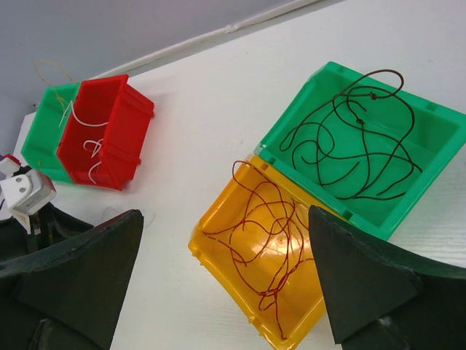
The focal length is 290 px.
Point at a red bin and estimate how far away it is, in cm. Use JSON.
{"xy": [109, 158], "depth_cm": 43.2}
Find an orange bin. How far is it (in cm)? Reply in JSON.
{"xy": [284, 326], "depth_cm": 24.8}
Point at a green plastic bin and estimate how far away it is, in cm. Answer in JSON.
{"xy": [437, 136], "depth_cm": 25.3}
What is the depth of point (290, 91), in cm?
39.8
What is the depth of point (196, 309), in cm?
35.8
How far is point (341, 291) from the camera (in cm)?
10.5
